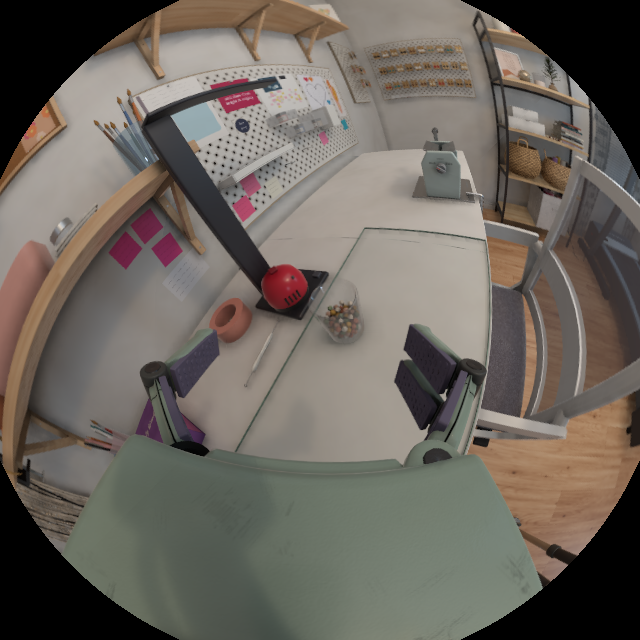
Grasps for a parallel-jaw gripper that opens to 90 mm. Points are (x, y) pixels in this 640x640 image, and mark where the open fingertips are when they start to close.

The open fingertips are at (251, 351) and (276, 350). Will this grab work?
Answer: Yes

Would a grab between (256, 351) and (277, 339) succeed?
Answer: No

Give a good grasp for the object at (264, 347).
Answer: [[252, 351], [272, 357]]

